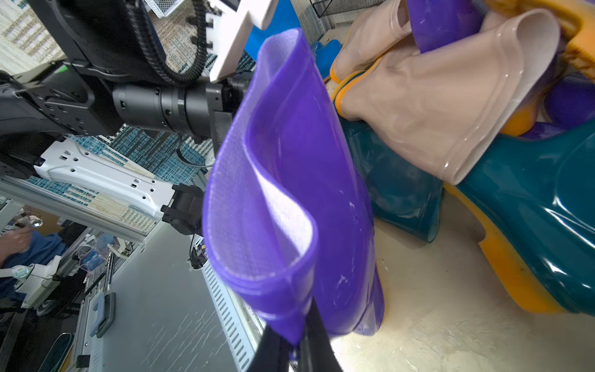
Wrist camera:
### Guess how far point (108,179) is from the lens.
372 mm

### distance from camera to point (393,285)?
294 mm

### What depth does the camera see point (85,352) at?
586 mm

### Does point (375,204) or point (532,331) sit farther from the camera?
point (375,204)

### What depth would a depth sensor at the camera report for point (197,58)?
193 mm

